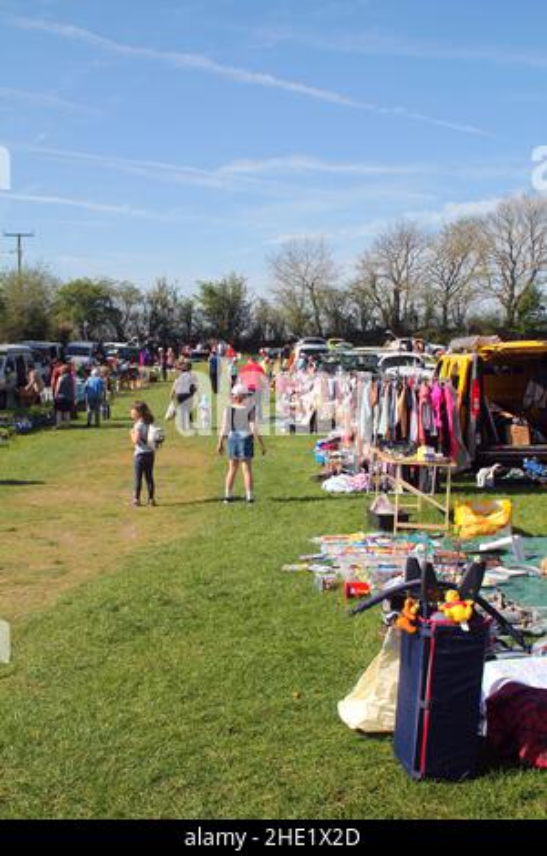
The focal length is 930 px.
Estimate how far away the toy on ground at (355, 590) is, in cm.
800.8
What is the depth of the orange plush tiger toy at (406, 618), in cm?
488.1
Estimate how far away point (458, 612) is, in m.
4.801
